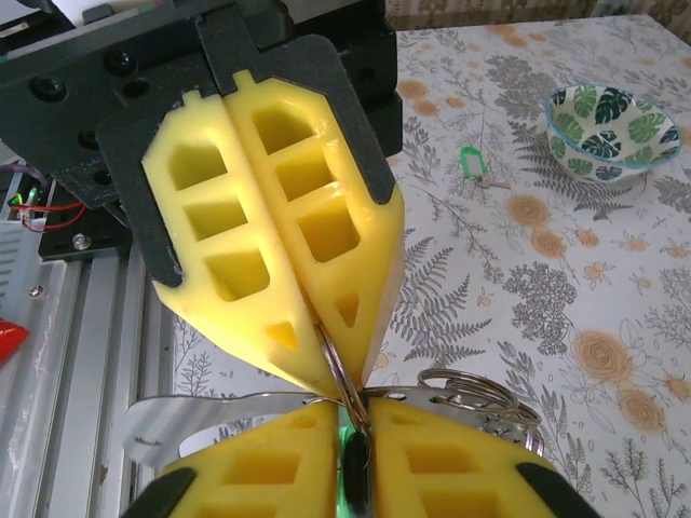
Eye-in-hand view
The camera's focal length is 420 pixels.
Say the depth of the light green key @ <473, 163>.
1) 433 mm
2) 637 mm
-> 1) 433 mm
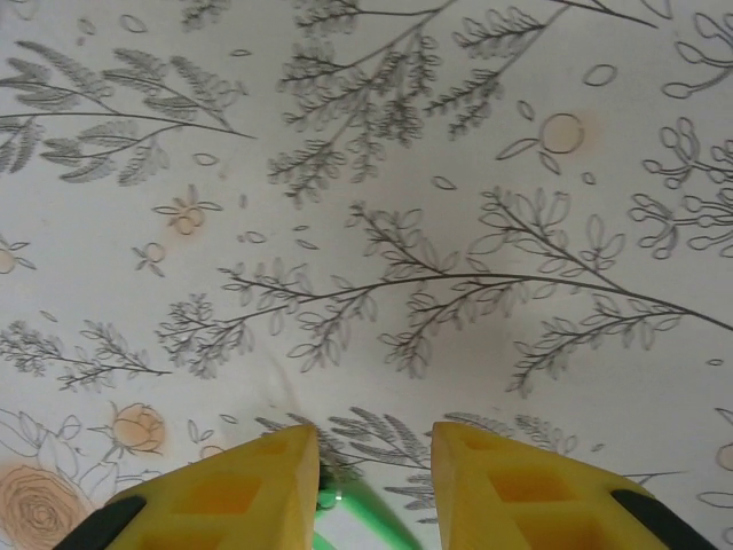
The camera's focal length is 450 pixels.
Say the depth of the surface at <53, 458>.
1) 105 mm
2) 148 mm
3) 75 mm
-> 2) 148 mm
